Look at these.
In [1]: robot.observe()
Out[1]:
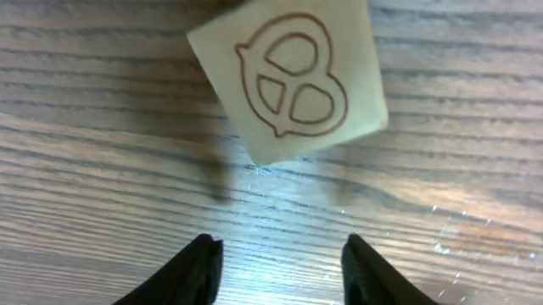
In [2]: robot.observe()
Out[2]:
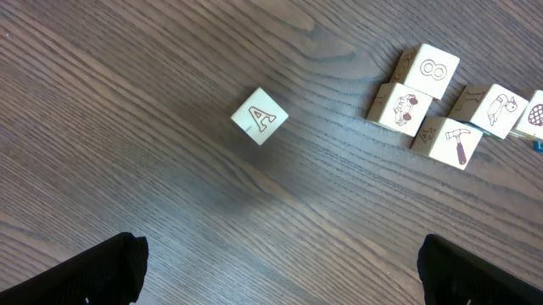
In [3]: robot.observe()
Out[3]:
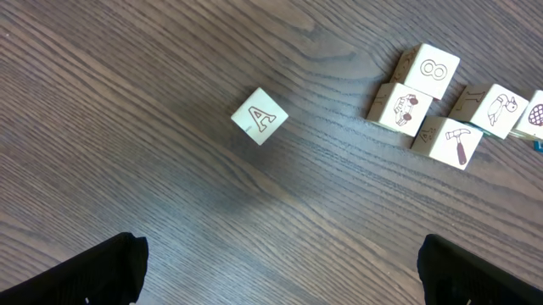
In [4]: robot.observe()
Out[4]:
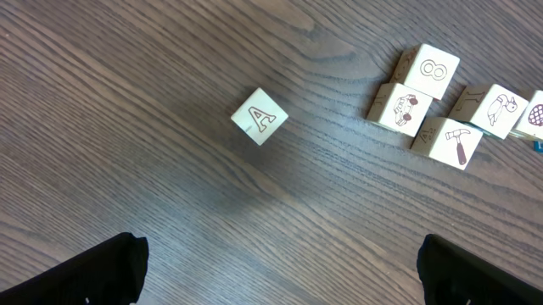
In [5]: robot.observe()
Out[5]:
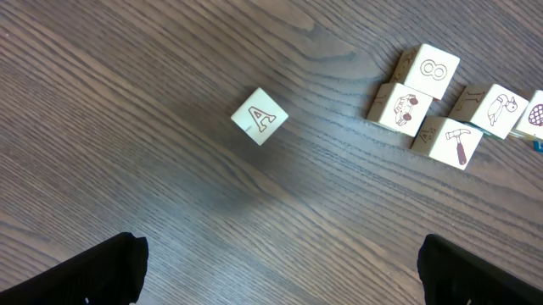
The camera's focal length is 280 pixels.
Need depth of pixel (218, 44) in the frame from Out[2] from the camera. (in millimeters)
215 millimetres

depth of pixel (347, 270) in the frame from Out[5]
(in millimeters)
249 millimetres

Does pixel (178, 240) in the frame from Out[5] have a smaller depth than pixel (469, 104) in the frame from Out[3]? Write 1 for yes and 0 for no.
0

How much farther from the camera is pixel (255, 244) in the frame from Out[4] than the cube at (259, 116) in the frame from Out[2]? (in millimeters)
49 millimetres

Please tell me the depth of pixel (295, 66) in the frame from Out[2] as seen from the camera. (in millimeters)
218 millimetres

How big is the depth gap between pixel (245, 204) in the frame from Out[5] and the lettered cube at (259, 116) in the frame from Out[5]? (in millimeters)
44 millimetres

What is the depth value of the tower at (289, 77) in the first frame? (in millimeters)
51 millimetres

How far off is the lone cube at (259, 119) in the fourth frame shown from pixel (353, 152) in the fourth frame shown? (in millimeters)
88 millimetres

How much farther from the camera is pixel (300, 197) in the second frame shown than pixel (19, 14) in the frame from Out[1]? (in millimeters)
165 millimetres

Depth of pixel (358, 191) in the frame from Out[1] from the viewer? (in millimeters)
102 millimetres

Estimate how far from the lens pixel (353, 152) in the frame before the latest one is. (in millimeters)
229 millimetres

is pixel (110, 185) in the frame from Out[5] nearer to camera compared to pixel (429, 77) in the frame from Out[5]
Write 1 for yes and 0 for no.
0

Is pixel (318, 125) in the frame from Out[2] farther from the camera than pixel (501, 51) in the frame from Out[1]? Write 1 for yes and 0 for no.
1

